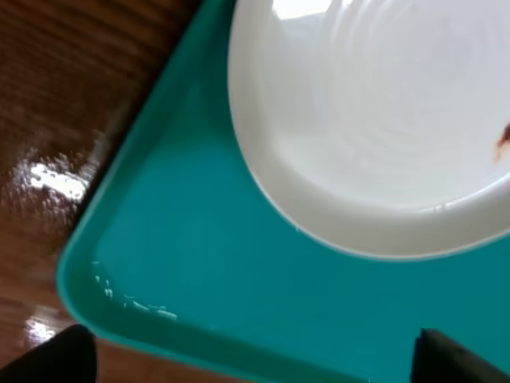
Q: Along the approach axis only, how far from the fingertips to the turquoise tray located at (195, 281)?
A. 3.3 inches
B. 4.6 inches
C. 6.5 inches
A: B
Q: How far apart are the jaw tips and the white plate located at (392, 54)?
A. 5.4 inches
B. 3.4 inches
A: A
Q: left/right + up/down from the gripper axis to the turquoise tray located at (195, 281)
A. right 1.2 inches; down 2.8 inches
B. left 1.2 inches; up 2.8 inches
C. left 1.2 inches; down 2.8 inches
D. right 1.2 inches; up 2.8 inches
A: C
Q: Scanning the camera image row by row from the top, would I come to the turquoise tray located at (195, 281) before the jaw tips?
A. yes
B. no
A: A
